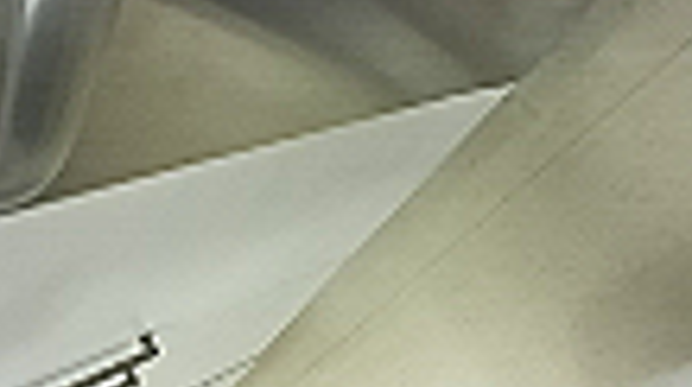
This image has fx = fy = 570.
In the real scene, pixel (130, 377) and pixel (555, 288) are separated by 66.7 cm, point to point.
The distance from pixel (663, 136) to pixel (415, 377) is 68.8 cm.
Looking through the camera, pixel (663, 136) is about 76.6 cm away.
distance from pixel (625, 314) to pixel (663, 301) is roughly 5.9 cm
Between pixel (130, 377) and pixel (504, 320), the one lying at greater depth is pixel (504, 320).
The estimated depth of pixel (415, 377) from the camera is 119.4 cm.
